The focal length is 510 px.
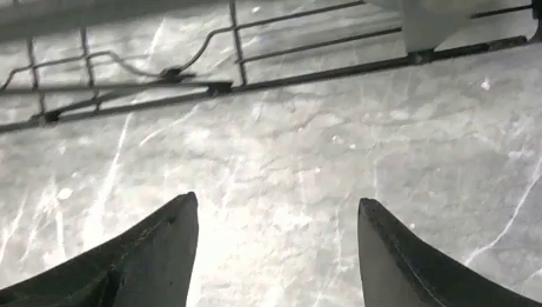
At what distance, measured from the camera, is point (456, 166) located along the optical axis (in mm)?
279

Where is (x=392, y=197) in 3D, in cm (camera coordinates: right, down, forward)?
(6.9, 2.5, 28.9)

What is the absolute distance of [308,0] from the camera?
11.16 inches

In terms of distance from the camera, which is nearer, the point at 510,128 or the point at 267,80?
the point at 510,128

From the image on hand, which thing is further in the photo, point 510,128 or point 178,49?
point 178,49

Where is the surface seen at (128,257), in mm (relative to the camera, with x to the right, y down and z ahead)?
(-26, 19, 96)

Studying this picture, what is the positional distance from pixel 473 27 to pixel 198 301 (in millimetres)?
231

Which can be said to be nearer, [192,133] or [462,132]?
[462,132]

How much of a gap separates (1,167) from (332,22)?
23.7cm

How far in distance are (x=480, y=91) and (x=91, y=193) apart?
24.5cm

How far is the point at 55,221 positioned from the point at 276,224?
0.15m

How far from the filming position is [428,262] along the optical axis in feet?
0.30

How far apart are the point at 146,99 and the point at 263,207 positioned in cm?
9.8

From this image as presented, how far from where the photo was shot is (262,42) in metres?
0.29

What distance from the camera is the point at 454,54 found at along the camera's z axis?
0.885ft

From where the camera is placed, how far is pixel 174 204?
13.6cm

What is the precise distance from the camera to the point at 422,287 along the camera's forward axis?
0.08m

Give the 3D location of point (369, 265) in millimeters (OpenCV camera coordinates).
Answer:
(23, 26, 117)

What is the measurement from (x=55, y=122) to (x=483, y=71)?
0.26 meters

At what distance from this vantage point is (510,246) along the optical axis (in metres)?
0.28

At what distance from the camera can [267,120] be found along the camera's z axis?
11.80 inches
